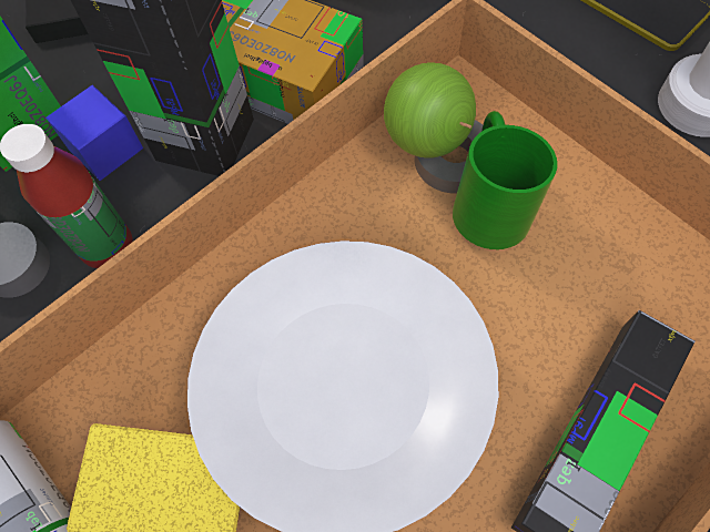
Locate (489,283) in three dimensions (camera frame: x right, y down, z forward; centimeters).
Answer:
(11.0, 1.4, 54.5)

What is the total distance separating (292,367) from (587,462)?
0.210 metres

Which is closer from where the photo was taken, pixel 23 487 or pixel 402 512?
pixel 402 512

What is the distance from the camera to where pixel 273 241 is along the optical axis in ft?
1.862

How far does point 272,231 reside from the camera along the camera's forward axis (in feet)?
1.876

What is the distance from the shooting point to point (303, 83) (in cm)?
56.2

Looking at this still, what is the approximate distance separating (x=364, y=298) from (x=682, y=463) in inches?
10.17

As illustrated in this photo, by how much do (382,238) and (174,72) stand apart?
0.211m

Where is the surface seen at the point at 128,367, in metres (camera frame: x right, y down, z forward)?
(-0.179, 0.080, 0.524)

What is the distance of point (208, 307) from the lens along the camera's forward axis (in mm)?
543

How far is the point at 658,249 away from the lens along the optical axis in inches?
21.76

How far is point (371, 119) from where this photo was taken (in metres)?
0.610

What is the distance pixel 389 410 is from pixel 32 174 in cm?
29.0

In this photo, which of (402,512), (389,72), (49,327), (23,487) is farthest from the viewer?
(389,72)

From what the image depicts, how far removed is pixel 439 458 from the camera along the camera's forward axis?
1.382 ft

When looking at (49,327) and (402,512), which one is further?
(49,327)

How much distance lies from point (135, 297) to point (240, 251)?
9.2 cm

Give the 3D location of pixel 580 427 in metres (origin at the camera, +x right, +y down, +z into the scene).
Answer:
(0.154, 0.110, 0.455)

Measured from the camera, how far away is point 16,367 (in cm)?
48.1

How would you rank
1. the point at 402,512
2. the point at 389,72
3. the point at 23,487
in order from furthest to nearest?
the point at 389,72 > the point at 23,487 > the point at 402,512

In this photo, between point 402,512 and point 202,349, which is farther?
point 202,349

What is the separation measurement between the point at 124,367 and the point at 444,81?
335 mm

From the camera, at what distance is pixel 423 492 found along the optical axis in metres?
0.409
